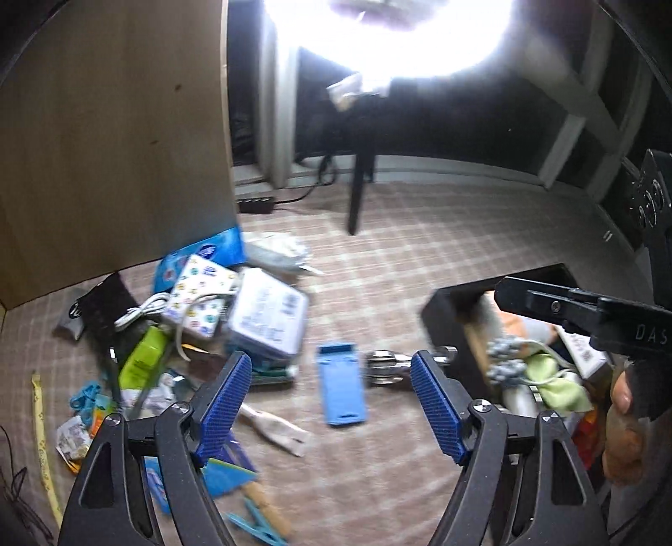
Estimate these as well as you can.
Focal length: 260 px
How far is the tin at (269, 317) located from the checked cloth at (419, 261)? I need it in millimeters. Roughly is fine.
210
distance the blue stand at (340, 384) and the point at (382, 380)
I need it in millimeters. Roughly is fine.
40
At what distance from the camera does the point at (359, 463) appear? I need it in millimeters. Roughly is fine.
184
